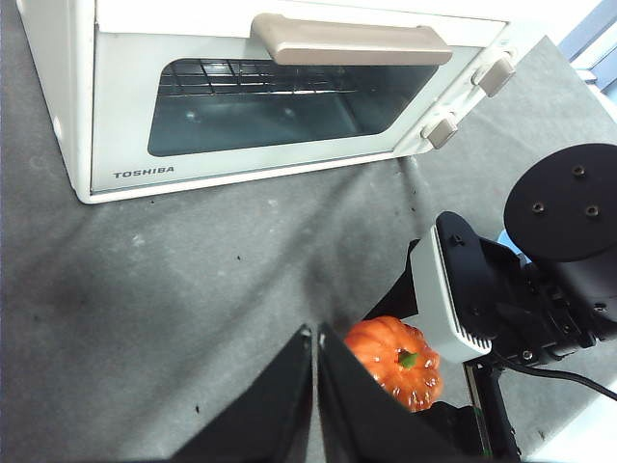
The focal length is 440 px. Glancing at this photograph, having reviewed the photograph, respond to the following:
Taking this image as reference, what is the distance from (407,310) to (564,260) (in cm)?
11.2

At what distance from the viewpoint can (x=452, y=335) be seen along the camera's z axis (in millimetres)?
225

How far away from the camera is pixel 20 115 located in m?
0.359

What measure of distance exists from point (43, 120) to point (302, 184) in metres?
0.232

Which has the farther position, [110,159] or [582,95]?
[582,95]

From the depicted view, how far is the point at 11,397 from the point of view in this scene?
265 millimetres

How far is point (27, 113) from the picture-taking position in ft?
1.191

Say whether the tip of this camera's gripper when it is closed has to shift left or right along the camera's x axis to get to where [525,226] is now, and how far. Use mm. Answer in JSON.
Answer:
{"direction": "right", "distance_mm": 107}

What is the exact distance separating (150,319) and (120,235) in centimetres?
7.2

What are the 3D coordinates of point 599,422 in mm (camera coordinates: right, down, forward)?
(293, 197, 453)

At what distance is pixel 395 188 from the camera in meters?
0.501

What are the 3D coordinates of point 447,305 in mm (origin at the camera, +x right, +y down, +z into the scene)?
(70, 39, 234)

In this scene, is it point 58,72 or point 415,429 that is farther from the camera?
point 58,72

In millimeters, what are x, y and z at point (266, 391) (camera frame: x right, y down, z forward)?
(-9, 30, 83)

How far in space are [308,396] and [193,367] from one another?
24.4 centimetres

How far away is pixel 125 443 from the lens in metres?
0.278

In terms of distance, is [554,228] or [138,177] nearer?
[554,228]

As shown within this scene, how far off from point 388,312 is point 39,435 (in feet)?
0.762

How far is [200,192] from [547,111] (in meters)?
0.642

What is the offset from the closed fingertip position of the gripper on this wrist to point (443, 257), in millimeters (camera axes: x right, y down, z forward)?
(74, -13, 119)

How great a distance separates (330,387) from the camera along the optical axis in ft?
0.282

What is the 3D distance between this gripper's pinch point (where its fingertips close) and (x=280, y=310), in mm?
240

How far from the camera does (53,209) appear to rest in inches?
13.08

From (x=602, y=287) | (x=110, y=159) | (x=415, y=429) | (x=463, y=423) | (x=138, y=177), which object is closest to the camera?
(x=415, y=429)

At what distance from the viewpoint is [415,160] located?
541 mm

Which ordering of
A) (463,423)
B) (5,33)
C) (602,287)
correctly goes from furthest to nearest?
(5,33)
(463,423)
(602,287)

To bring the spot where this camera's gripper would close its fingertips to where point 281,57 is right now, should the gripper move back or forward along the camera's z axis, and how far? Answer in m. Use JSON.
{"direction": "forward", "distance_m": 0.092}
